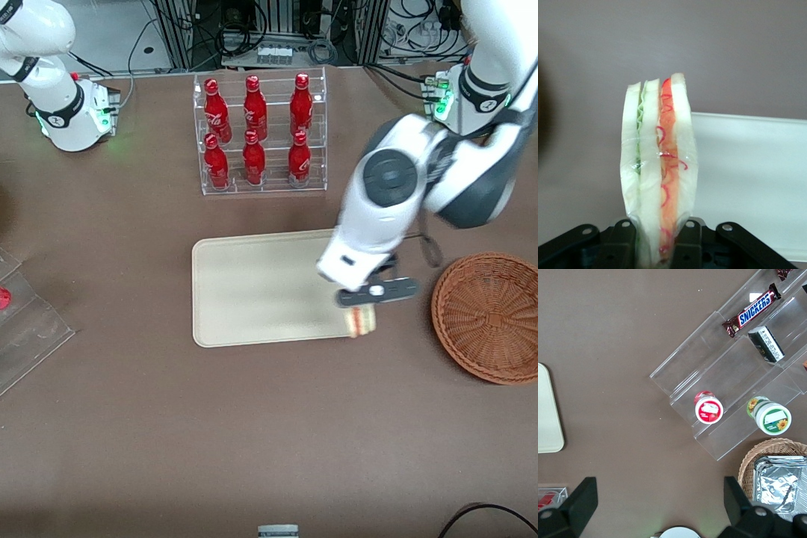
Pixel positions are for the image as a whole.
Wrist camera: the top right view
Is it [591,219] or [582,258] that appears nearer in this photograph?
[582,258]

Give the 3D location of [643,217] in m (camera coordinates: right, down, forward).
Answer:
(-0.015, 0.044, 0.116)

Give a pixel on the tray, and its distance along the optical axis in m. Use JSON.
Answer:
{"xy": [776, 180], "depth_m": 0.381}

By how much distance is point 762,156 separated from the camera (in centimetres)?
37.3

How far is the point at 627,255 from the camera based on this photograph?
90 mm

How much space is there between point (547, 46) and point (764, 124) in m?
0.38

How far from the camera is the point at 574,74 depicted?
356 millimetres

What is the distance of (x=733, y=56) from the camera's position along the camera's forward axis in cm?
34.6

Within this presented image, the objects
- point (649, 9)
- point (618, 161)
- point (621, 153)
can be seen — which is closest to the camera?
point (621, 153)

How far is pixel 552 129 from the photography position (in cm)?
37.3

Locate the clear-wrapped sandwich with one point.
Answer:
[659, 168]

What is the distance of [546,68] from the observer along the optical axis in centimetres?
35.5

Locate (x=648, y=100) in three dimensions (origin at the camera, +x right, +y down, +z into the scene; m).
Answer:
(-0.018, -0.026, 0.166)

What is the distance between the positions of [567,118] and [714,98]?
0.25m

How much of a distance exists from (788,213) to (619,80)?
381 mm

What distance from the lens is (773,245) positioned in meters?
0.41

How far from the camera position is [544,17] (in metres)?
0.34

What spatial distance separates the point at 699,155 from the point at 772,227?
19.7 cm

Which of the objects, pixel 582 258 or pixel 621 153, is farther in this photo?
pixel 621 153
